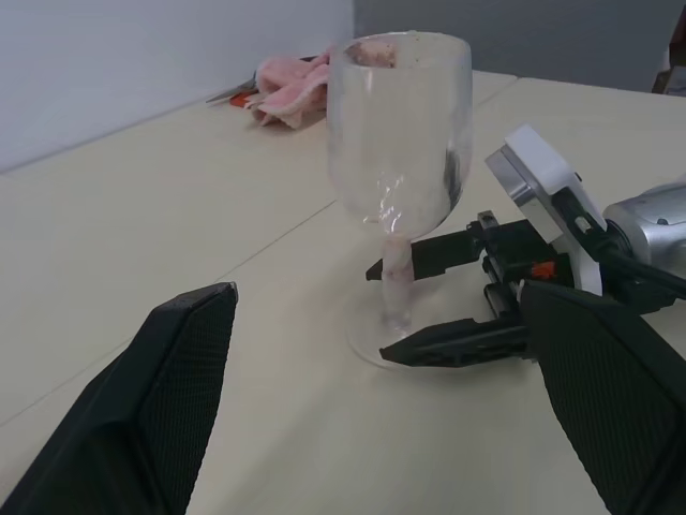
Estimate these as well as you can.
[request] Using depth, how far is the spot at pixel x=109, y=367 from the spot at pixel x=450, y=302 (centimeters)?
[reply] 26.5 centimeters.
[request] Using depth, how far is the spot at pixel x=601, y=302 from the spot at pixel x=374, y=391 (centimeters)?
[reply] 19.1 centimeters.
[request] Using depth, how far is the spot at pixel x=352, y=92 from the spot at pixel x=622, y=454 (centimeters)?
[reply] 15.1 centimeters.
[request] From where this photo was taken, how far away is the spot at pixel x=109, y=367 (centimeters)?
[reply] 6.5 centimeters.
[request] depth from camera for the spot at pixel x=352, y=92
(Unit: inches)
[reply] 6.8 inches.
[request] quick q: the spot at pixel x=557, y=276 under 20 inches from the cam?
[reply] Yes.
